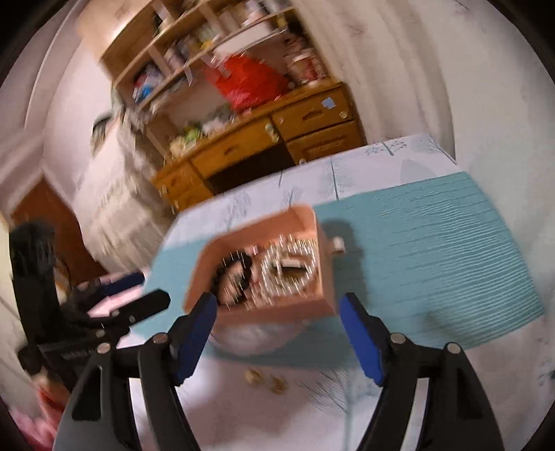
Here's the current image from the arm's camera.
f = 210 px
[INFO] estimated depth of point (x=410, y=327): 0.148 metres
[INFO] point (x=281, y=133) compared to point (x=180, y=335), nearer: point (x=180, y=335)
[INFO] point (x=163, y=183) camera range: 1.114 metres
[INFO] farther object (point (x=322, y=366) | point (x=360, y=90)): point (x=360, y=90)
[INFO] real distance point (x=322, y=366) to point (x=180, y=335): 0.141 metres
